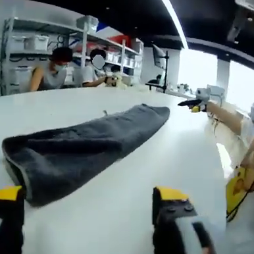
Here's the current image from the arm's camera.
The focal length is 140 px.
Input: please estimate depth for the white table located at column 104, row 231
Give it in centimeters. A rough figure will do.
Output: 13 cm
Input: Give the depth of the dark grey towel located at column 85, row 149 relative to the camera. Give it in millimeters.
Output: 244 mm
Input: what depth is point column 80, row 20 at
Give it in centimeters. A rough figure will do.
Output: 263 cm
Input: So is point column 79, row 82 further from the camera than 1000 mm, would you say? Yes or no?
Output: yes
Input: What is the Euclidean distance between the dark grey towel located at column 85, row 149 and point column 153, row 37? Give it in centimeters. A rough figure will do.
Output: 658 cm
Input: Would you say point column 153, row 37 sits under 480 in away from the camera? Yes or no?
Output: yes
